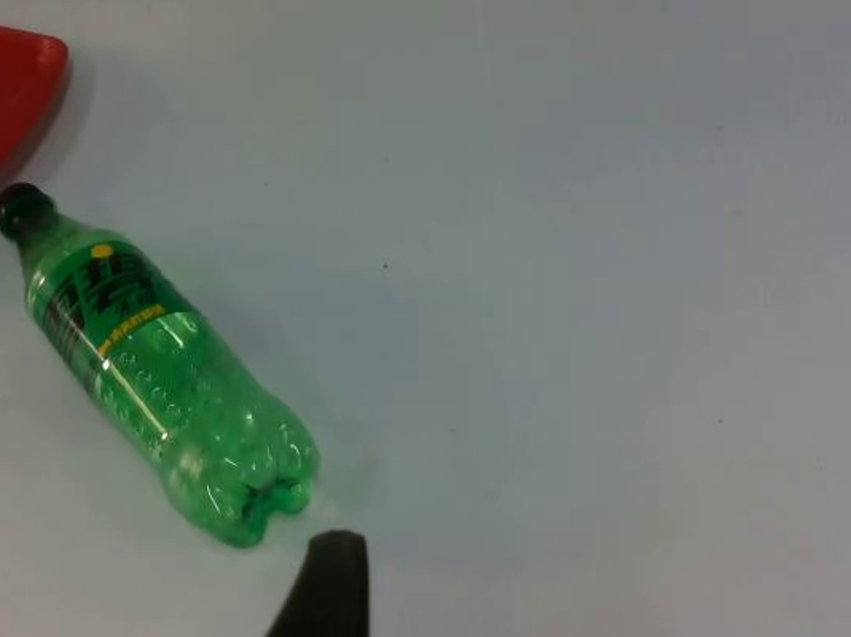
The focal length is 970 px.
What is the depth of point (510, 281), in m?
0.520
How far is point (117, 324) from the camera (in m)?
0.441
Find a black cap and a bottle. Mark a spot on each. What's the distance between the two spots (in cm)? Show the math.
Black cap: at (19, 201), depth ≈ 52.0 cm
Bottle: at (233, 456), depth ≈ 40.7 cm
Gap in the image plane ≈ 17.5 cm
Depth gap = 52.0 − 40.7 = 11.3 cm
Distance = √(gap in the image plane² + depth gap²) = √(17.5² + 11.3²) = 20.8 cm
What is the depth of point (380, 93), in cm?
62.8
